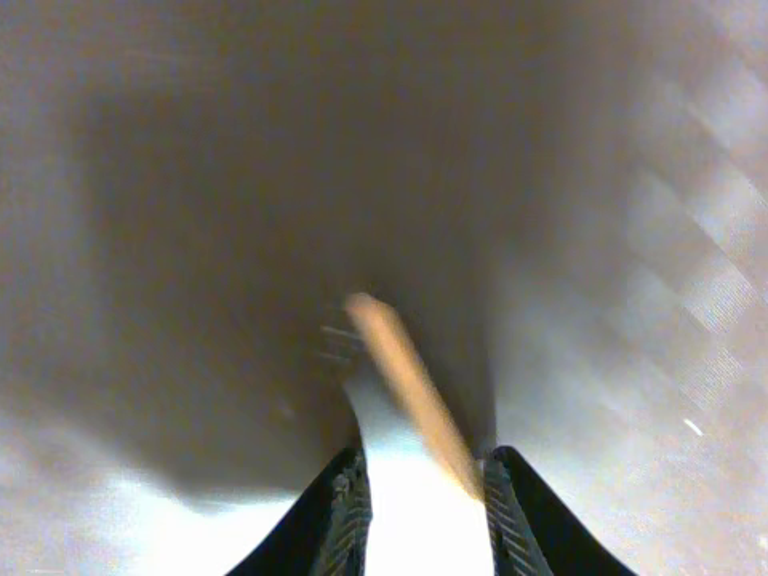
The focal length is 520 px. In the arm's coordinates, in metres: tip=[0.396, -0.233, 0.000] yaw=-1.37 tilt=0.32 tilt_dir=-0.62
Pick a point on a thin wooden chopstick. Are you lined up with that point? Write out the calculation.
Thin wooden chopstick: at (410, 392)
Going straight down, the gripper lands at: (417, 462)
Gap right in the image ≈ -0.001 m
Gap up in the image ≈ 0.015 m
Image right, in the arm's axes = (cos(yaw), sin(yaw)) = (cos(-1.37), sin(-1.37)) = (0.199, -0.980)
Image up, in the arm's axes = (-sin(yaw), cos(yaw)) = (0.980, 0.199)
Move = gap right × image right + gap up × image up = -0.001 × (0.199, -0.980) + 0.015 × (0.980, 0.199) = (0.015, 0.004) m
New position = tip + move = (0.396, -0.233) + (0.015, 0.004) = (0.411, -0.229) m
Distance to move = √(0.015² + 0.004²) = 0.016 m
Lined up (within 0.02 m)? 0.016 < 0.02, so yes
